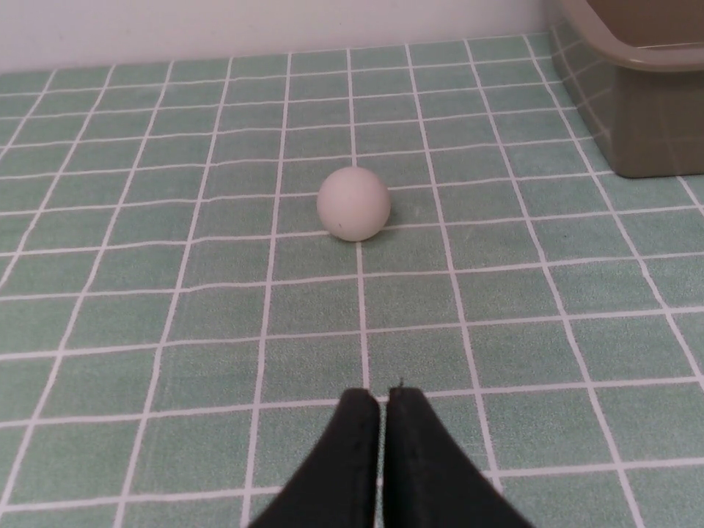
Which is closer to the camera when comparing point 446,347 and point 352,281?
point 446,347

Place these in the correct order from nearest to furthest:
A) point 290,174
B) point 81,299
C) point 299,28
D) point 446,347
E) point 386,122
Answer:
1. point 446,347
2. point 81,299
3. point 290,174
4. point 386,122
5. point 299,28

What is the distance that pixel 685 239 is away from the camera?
361 millimetres

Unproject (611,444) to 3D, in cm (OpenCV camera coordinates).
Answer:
(10.5, 7.3, 26.6)

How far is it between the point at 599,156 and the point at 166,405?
304 millimetres

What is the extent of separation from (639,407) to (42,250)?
1.027ft

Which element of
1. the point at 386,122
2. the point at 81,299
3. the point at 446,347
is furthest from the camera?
the point at 386,122

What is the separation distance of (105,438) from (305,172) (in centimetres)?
20.9

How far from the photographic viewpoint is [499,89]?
1.635 ft

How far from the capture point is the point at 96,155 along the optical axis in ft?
1.458

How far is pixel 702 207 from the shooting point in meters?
0.382

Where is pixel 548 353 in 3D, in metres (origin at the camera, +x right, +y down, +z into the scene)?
(0.090, 0.041, 0.303)

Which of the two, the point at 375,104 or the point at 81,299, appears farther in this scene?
the point at 375,104

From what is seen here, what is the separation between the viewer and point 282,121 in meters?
0.471

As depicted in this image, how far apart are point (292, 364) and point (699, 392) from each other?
7.04 inches

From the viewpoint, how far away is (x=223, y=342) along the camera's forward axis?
0.315m

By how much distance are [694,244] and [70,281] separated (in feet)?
1.094

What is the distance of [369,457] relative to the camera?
0.089 m

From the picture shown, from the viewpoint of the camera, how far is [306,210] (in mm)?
392

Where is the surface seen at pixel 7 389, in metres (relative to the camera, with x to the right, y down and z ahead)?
(-0.152, 0.055, 0.297)

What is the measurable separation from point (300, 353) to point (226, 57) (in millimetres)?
334

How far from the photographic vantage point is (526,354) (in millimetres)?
303

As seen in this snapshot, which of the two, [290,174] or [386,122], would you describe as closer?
[290,174]
